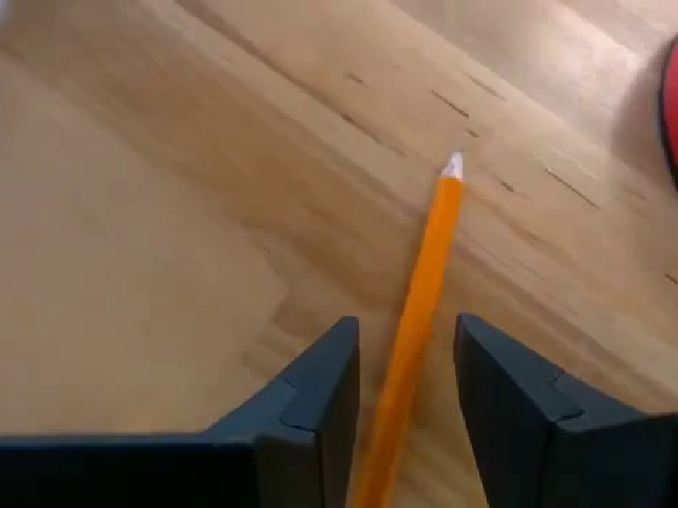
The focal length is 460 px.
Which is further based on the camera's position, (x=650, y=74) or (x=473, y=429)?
(x=650, y=74)

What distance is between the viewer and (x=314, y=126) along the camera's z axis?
0.139m

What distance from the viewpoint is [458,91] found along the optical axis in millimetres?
150

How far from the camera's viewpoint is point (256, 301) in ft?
0.394

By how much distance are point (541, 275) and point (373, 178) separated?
0.057m

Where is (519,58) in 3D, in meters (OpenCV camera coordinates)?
(0.064, -0.069, 0.159)

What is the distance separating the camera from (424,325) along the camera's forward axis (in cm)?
11.9

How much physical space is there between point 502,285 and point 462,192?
3.0cm

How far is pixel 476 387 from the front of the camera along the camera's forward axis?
0.084 m

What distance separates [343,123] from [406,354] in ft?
0.236

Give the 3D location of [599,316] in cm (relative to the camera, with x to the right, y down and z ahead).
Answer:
(7.6, 1.8, 12.9)

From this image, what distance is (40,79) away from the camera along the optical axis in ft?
0.437

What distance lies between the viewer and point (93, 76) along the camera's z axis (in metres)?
0.136

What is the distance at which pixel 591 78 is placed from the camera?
0.160m

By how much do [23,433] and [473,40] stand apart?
173 millimetres

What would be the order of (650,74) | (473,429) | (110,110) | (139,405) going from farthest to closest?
1. (650,74)
2. (110,110)
3. (139,405)
4. (473,429)

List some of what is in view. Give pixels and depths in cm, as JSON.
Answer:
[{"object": "orange pencil", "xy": [427, 268], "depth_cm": 12.3}]

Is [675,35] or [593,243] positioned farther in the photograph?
[675,35]
